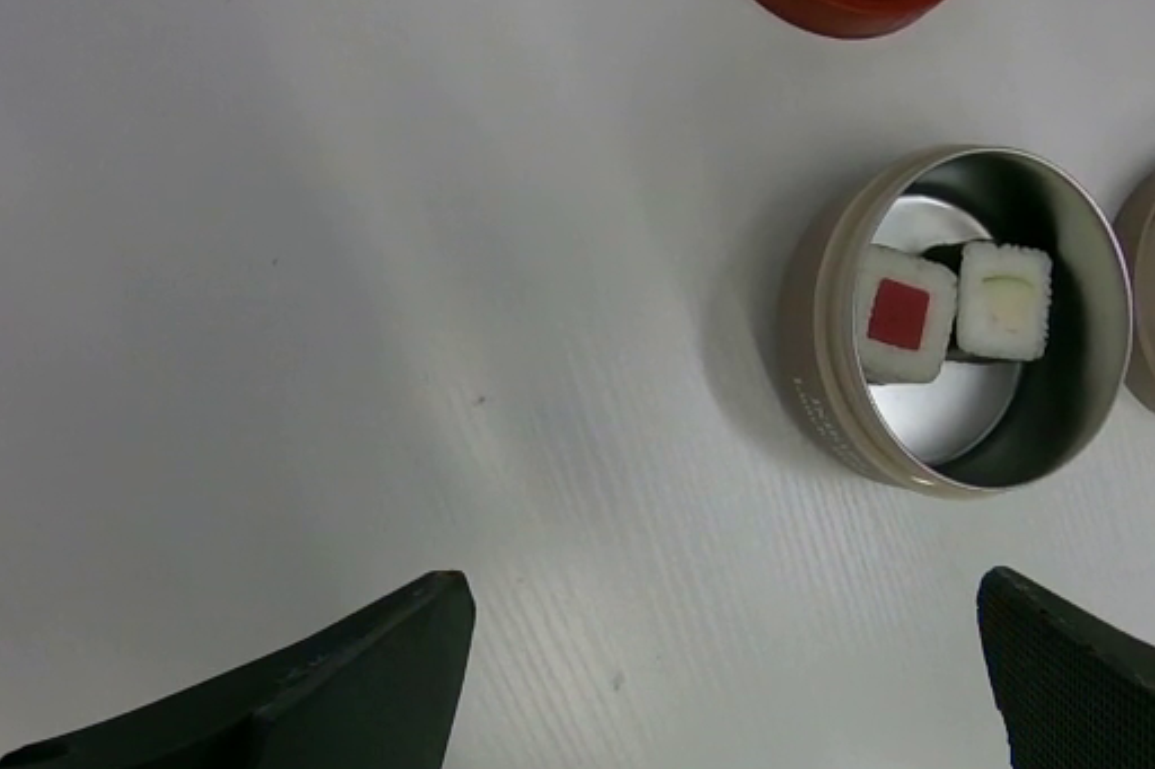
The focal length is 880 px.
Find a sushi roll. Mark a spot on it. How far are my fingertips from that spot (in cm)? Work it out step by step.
Where the fingertips would meet: pixel (716, 593), depth ≈ 14.9 cm
Sushi roll: pixel (903, 292), depth ≈ 29.1 cm
Ahead = object depth − fingertip depth = 29.1 − 14.9 = 14.2 cm
Right of the fingertips ≈ 6.3 cm
Down from the fingertips ≈ -8.1 cm
Distance = √(ahead² + right² + down²) = √(14.2² + 6.3² + (-8.1)²) = 17.5 cm
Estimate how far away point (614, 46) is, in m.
0.281
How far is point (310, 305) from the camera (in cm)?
25.6
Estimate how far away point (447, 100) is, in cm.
26.5
